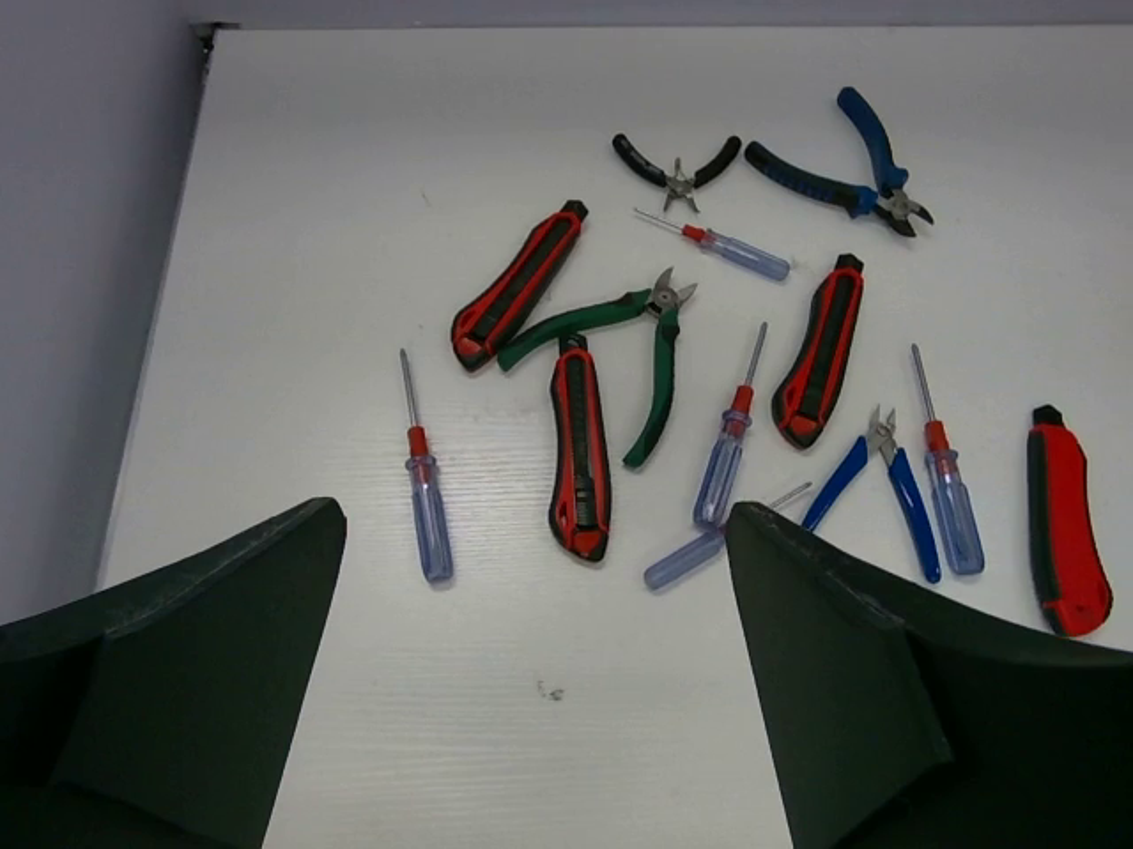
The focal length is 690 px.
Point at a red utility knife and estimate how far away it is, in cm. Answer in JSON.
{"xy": [1075, 596], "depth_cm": 41.6}
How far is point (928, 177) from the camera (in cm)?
55.0
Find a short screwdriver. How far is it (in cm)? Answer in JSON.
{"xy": [434, 549], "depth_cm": 43.1}
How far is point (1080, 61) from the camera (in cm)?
59.4
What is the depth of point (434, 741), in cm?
40.6
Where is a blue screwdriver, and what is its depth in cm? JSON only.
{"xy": [710, 512], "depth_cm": 43.9}
